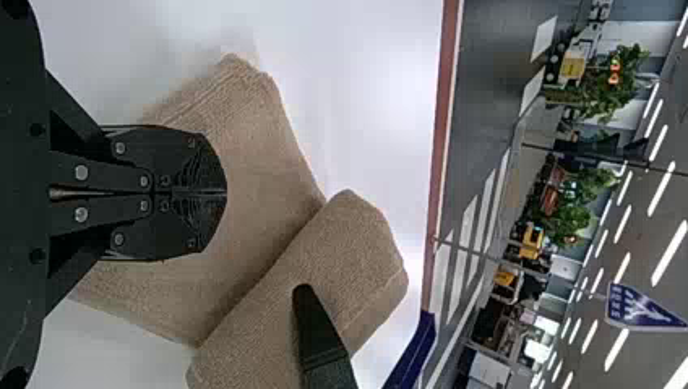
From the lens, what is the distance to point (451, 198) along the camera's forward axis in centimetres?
405.9

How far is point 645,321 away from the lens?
2584mm

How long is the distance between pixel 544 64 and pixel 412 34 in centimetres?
790.2

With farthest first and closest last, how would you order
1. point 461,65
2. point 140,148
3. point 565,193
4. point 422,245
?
1. point 565,193
2. point 461,65
3. point 422,245
4. point 140,148

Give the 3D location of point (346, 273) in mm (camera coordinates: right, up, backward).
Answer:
(2, -59, -257)

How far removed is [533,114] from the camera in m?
6.713

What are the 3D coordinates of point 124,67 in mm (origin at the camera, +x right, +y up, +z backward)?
(-119, 68, -188)

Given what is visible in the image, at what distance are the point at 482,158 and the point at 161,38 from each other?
16.194 feet

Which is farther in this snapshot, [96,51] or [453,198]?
[453,198]

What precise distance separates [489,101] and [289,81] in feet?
14.685

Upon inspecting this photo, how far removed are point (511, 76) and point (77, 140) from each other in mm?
5603

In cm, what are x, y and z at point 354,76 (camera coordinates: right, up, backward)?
(1.1, 12.0, -36.4)

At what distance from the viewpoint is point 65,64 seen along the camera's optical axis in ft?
0.550

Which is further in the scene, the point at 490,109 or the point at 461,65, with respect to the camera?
the point at 490,109

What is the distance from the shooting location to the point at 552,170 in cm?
1005.7

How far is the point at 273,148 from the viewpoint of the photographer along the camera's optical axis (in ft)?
0.904

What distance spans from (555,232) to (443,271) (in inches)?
254.31

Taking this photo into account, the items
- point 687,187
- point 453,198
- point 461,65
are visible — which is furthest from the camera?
point 687,187

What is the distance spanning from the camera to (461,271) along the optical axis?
5562 millimetres

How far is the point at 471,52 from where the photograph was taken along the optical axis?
3316 mm

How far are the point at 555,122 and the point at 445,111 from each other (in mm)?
6553

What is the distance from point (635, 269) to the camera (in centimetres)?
649.7

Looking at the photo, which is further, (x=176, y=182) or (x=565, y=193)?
(x=565, y=193)
